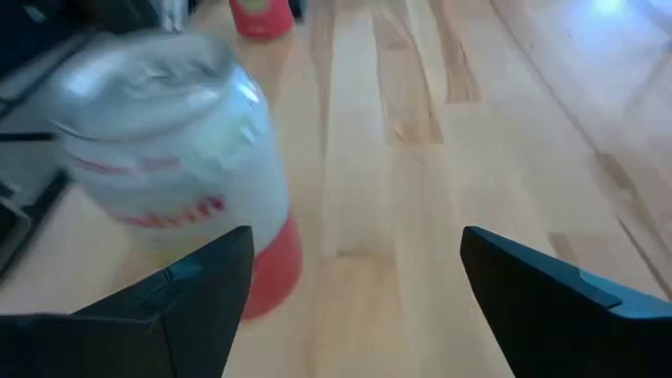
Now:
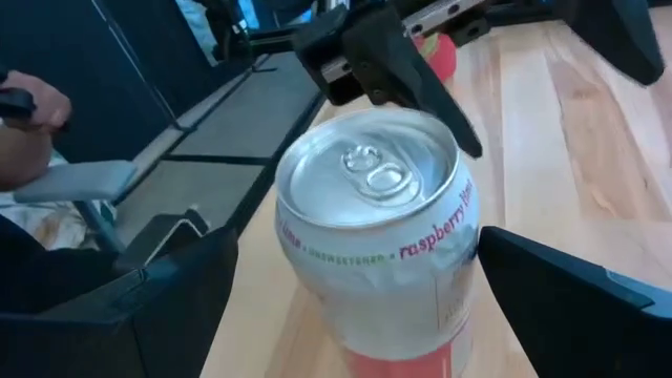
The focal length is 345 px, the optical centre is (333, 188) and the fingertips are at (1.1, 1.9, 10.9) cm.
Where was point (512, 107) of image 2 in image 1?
[341, 59]
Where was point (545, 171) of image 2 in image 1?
[361, 110]
